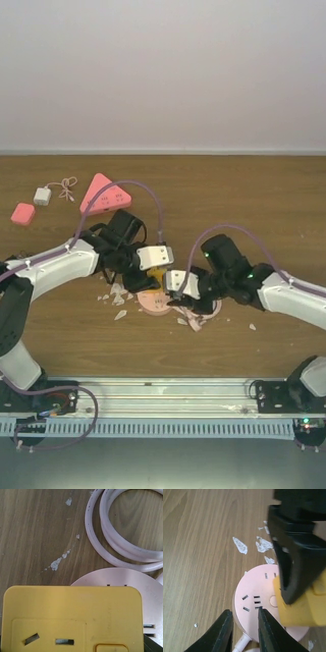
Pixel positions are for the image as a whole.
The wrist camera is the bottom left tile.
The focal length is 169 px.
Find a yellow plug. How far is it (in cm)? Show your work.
Pixel: (73, 629)
Edge pixels: (1, 633), (143, 633)
Size in the image = 143 − 1 = 142 px
True size ≈ 5.9 cm
Distance from the camera = focal length × true size / size in the image = 169 × 5.9 / 142 = 7.0 cm
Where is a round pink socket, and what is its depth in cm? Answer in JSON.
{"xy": [159, 599], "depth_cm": 12.6}
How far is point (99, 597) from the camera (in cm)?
7.0
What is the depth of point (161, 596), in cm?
12.7
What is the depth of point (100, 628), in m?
0.068
